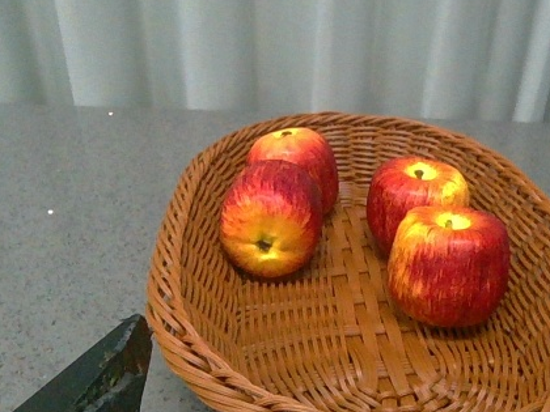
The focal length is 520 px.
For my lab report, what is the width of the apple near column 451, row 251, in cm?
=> Approximately 6.5 centimeters
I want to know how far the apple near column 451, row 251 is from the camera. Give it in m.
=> Approximately 0.271 meters
